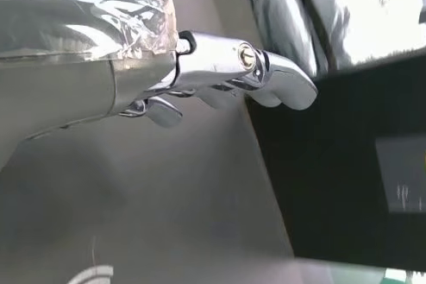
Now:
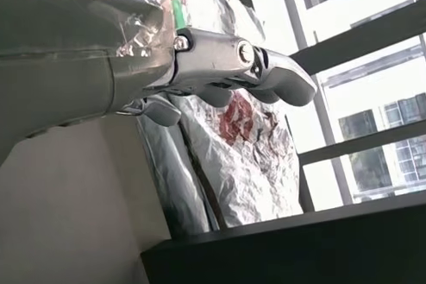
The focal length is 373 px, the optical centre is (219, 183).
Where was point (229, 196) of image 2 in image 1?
[344, 31]
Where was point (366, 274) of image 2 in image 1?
out of view
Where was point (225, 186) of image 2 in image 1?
[339, 20]
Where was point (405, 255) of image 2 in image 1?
out of view
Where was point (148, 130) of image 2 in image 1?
out of view
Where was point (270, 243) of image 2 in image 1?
[414, 69]
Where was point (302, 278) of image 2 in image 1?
out of view
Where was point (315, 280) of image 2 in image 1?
out of view
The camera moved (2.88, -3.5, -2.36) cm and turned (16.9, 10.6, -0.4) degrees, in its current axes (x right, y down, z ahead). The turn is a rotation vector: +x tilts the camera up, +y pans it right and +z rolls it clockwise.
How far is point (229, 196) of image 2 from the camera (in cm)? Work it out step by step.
Match in image 1: (344, 31)
Lens distortion: small
Corrected for the turn = (344, 31) rotated by (-16.9, -10.6, 0.4) degrees = (265, 153)
Shift in y = 153 - 196 = -43 px
Pixels from centre = 153 - 183 = -30 px
Depth = (focal length * move down - pixels from centre * move ahead) / shift = (373 * (-3.5) - (-30) * (-2.36)) / (-43) = (-1305.5 - 70.8) / (-43) = -1376.3 / (-43) = 32.0 cm
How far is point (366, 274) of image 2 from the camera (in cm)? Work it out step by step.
Match in image 1: out of view, so can't triangulate
Estimated depth ~ 20.0 cm
